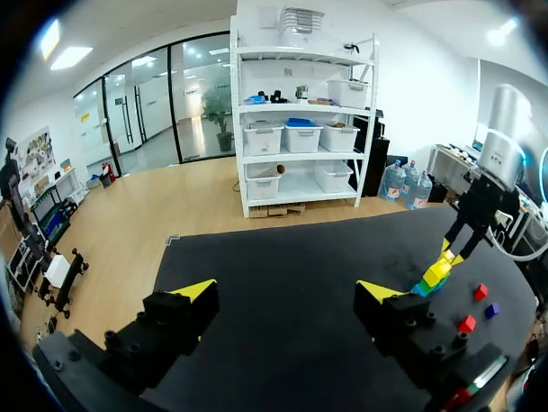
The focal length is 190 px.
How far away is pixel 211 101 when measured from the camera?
2514mm

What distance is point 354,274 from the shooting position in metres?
0.354

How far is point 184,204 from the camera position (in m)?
1.907

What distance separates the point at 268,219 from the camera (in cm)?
168.1

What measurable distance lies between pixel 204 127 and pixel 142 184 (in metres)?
1.330

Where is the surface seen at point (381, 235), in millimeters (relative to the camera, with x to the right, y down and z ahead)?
(286, 78, 446)

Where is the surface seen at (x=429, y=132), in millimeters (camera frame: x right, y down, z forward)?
(2089, -1035, 1785)

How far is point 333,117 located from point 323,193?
808 mm

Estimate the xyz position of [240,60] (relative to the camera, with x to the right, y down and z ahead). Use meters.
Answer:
(-0.307, -1.248, 1.262)

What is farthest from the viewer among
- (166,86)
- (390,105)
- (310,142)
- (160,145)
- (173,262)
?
(160,145)

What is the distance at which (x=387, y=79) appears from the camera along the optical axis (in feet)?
4.863

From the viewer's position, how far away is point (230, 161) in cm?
287.0

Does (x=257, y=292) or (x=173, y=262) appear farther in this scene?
(x=173, y=262)

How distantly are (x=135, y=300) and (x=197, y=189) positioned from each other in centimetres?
149.3

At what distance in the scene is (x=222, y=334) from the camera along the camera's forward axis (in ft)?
0.849

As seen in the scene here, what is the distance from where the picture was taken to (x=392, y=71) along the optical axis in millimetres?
1421

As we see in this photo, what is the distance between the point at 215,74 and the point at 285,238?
2889 millimetres

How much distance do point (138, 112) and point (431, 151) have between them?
4.830 meters

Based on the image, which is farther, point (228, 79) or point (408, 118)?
point (228, 79)

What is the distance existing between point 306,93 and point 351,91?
36.1cm

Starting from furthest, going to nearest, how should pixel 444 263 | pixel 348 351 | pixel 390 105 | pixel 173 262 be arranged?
pixel 390 105, pixel 173 262, pixel 444 263, pixel 348 351

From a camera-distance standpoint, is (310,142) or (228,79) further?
(228,79)

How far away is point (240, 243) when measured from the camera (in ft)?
1.446
